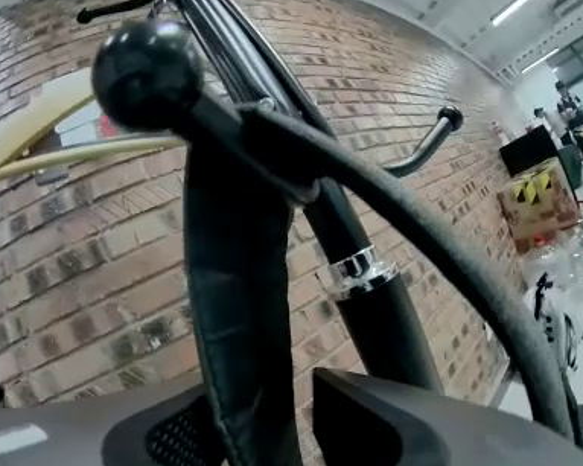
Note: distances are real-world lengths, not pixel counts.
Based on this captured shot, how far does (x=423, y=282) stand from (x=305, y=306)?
40.6cm

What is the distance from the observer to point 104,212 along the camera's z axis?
1.176 ft

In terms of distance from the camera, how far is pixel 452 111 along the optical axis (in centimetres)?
15.7

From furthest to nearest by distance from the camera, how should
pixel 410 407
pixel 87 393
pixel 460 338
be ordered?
1. pixel 460 338
2. pixel 87 393
3. pixel 410 407

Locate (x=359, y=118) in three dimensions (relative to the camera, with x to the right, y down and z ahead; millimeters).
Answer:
(227, -383, 722)

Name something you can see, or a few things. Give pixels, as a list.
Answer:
- strap [227, 253]

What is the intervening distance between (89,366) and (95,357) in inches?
0.84

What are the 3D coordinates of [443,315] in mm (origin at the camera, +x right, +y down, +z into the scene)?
(490, 253, 633)

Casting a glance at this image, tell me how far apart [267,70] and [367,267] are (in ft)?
0.504

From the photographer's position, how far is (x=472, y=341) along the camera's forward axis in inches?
26.53

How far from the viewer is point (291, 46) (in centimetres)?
72.0

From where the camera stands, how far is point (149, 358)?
320 mm

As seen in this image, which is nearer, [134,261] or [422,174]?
[134,261]

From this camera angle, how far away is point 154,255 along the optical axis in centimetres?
37.6

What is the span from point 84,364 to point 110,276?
0.166 meters

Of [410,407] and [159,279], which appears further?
[159,279]

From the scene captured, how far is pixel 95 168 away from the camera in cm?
37.1

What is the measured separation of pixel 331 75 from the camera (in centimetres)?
74.2
